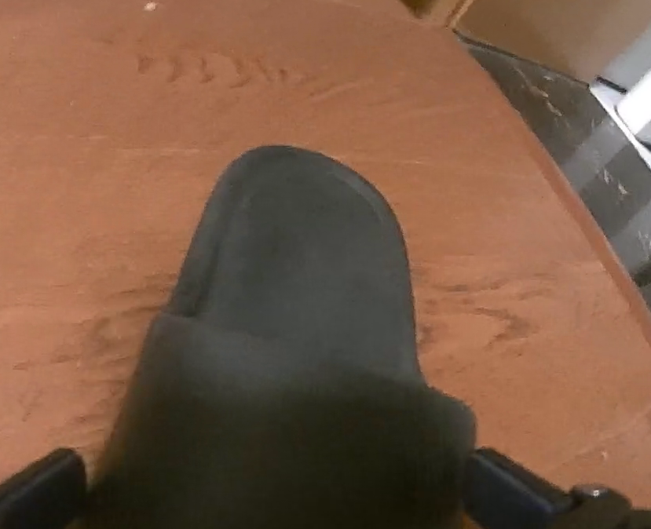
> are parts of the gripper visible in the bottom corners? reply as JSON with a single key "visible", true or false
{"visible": true}
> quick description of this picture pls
A black slide-style sandal sits on a reddish-brown wood-grain surface, with a dark floor showing at the upper right.
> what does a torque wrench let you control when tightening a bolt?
The tightening torque
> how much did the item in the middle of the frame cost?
Can't tell its price from a photo.
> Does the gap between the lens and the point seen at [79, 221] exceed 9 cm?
yes
